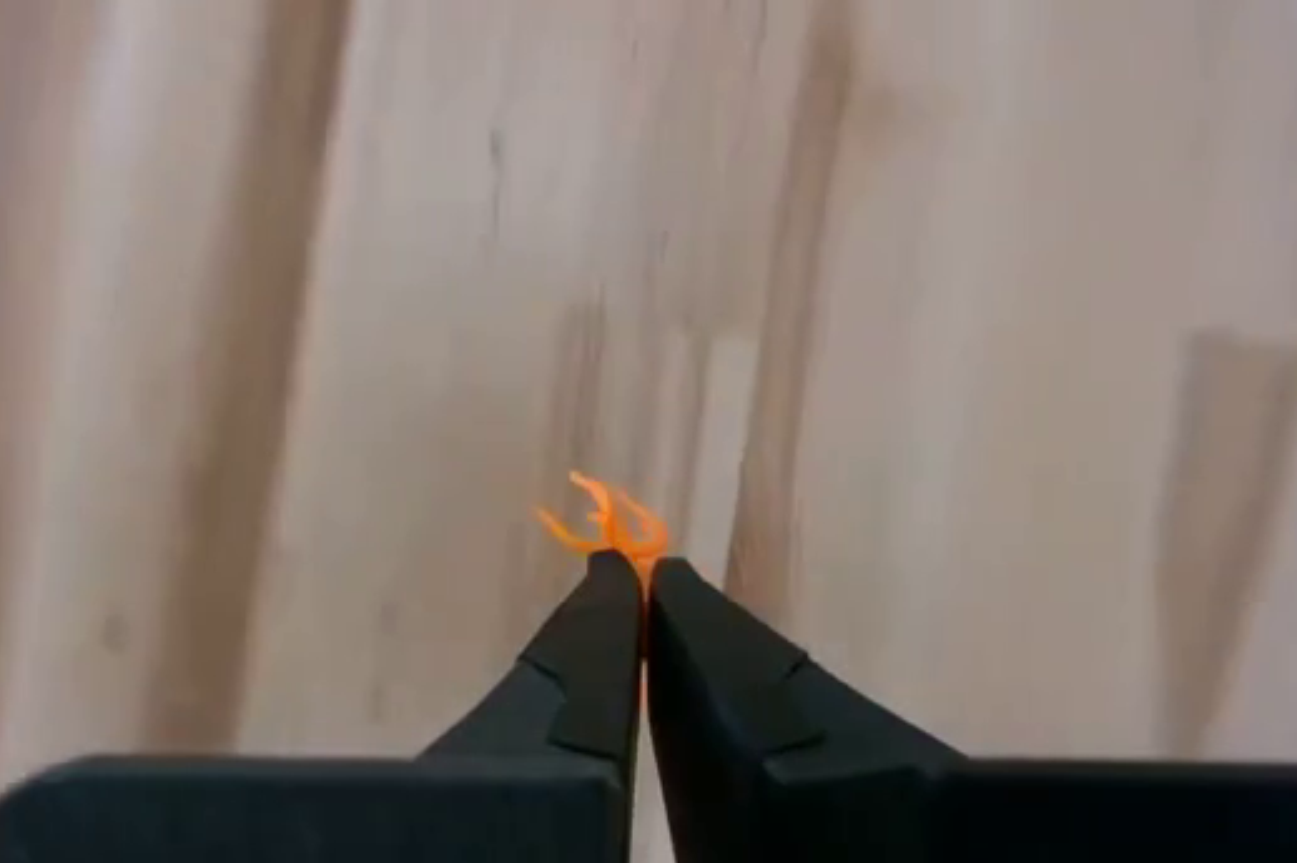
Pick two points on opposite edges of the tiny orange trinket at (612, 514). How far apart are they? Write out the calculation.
Physical size ≈ 1.4 cm
Opposite edges: (591, 553), (626, 490)
Size in pixels = √((626 − 591)² + (553 − 490)²) = 72 px
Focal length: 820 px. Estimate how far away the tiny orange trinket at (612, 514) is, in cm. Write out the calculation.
Distance from the camera = focal length × physical size / size in pixels = 820 × 1.4 / 72 = 15.9 cm
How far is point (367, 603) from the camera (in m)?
0.156
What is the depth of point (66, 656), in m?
0.149
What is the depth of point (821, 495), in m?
0.167
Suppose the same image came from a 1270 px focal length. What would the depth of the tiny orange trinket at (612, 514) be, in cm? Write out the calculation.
Distance from the camera = focal length × physical size / size in pixels = 1270 × 1.4 / 72 = 24.7 cm
